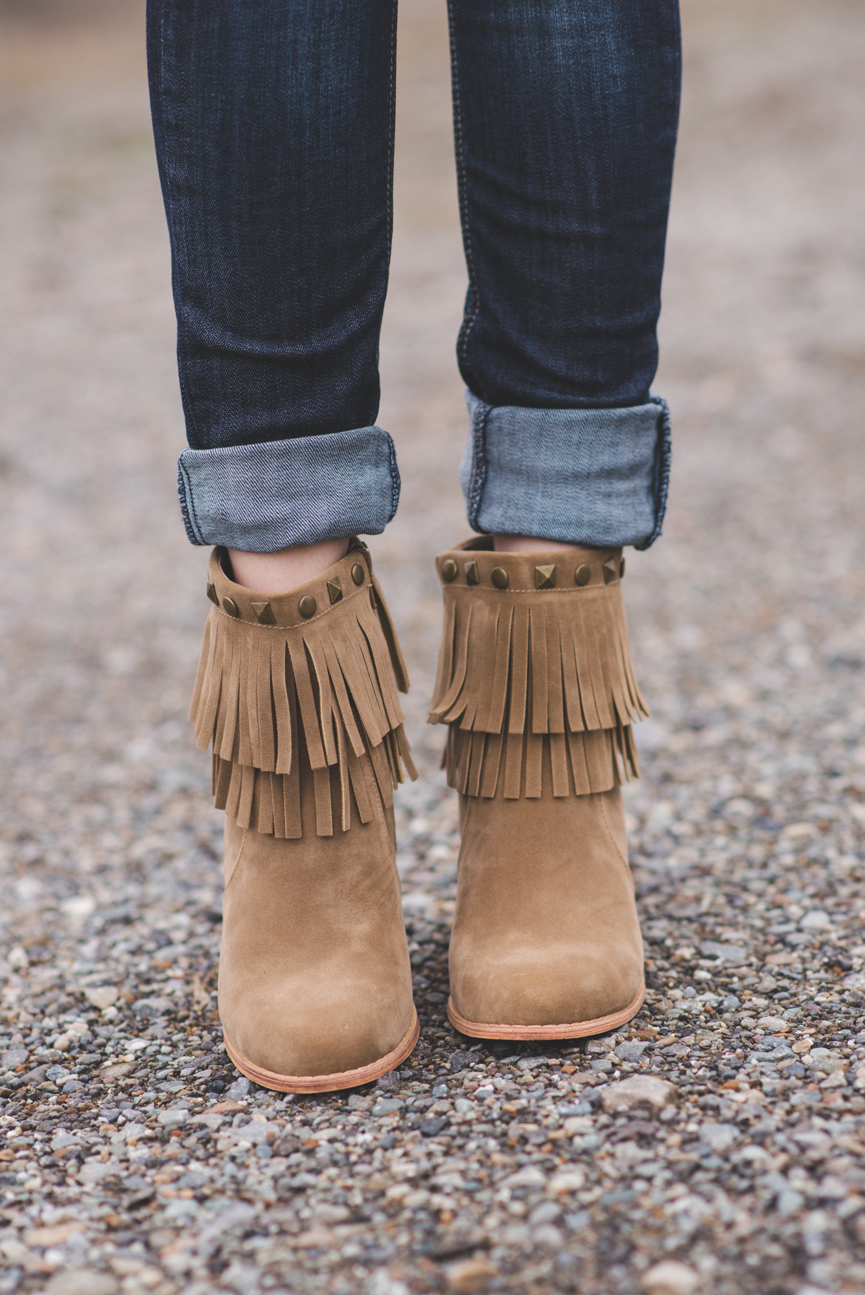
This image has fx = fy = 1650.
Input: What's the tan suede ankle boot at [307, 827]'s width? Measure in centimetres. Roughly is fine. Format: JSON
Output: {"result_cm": 9}
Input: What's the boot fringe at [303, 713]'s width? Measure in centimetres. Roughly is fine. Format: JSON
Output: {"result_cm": 12}
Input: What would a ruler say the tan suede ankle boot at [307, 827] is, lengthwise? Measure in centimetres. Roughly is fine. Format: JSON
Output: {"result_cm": 26}
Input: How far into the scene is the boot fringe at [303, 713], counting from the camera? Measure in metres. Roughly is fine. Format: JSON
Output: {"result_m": 0.86}
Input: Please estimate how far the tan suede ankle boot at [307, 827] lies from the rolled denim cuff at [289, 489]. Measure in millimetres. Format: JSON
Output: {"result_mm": 181}
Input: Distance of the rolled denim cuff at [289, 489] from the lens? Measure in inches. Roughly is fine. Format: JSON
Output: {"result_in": 33}
